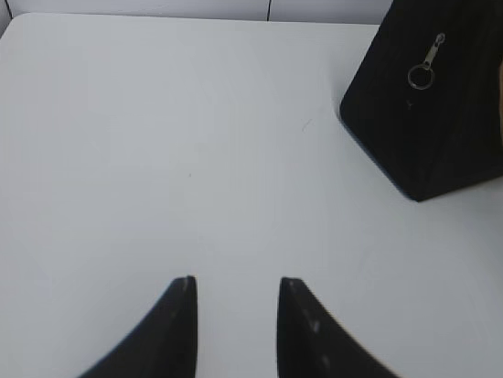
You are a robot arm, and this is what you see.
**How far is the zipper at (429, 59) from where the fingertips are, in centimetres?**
That's about 38.5 centimetres.

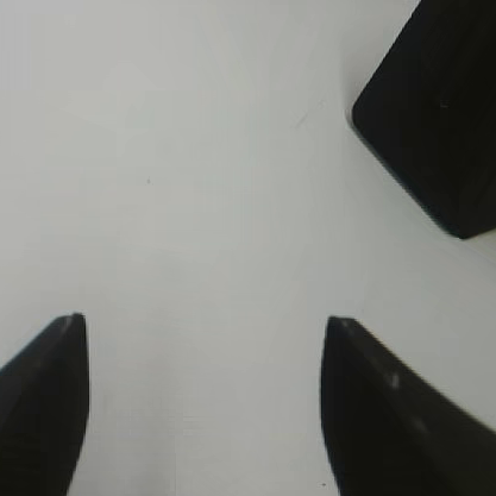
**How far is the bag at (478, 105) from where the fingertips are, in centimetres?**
That's about 36.9 centimetres.

